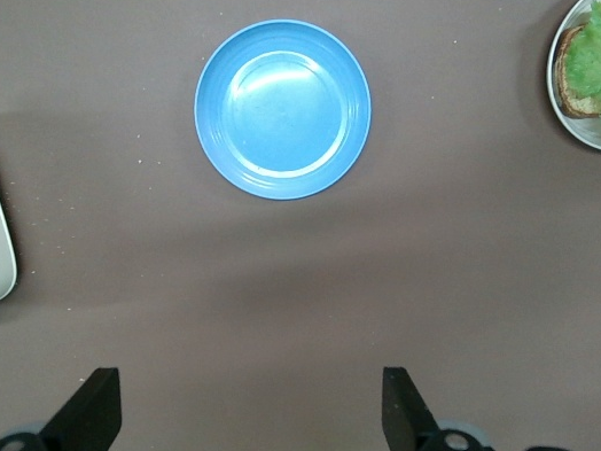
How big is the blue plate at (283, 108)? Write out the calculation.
Physical span ≈ 19.9 cm
Edge pixels: (282, 20), (282, 199)
Span in pixels = 199 - 20 = 179 px
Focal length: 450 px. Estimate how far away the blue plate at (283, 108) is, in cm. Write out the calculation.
Depth = focal length × physical span / span in pixels = 450 × 19.9 / 179 = 50.0 cm
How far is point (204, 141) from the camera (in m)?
0.51
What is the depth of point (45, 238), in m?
0.55
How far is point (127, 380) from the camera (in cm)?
58.8
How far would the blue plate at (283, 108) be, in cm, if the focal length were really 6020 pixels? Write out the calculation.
Depth = focal length × physical span / span in pixels = 6020 × 19.9 / 179 = 669.3 cm
